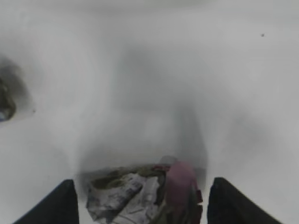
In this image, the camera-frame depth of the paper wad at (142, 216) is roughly 5 in.
